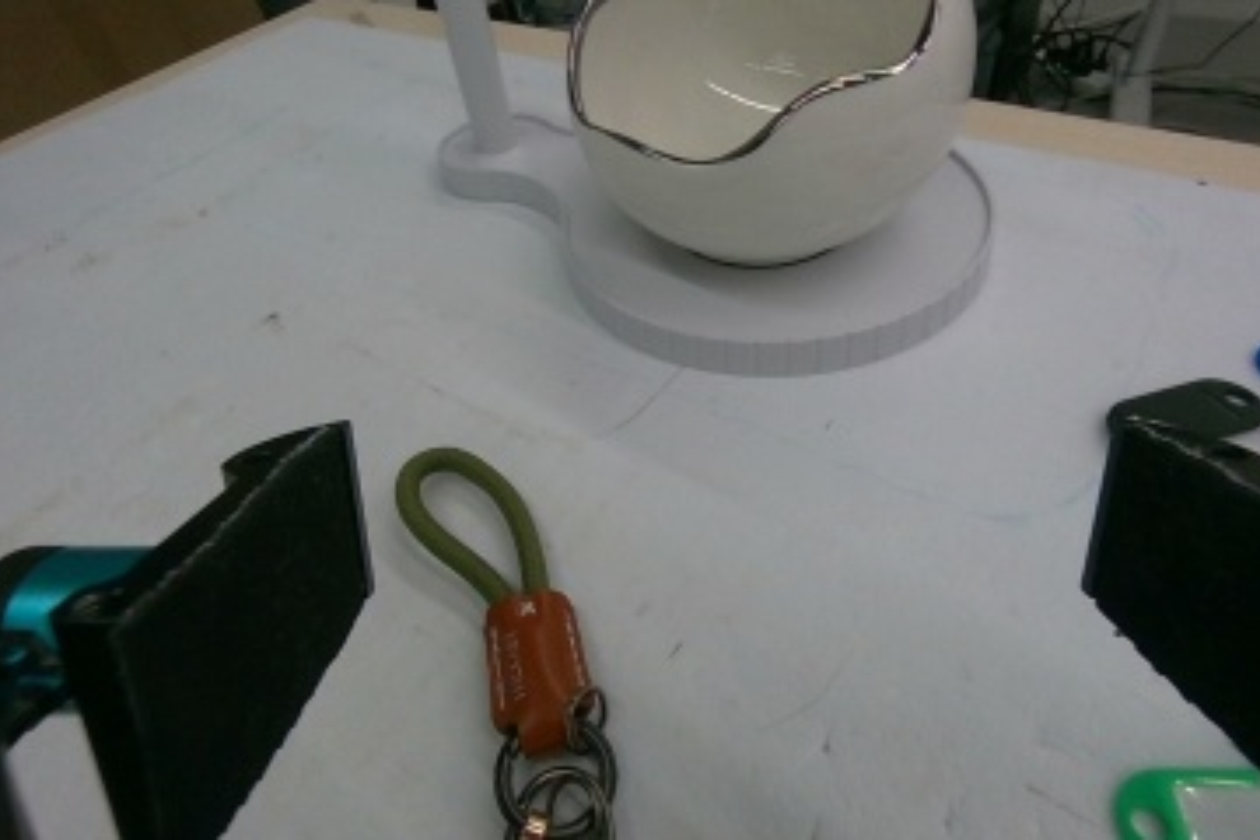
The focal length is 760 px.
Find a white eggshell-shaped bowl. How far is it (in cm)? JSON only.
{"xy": [733, 106], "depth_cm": 30.5}
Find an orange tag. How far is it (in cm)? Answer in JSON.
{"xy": [537, 666], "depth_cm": 18.2}
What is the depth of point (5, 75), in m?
1.48
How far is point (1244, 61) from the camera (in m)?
1.65
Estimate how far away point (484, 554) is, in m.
0.22
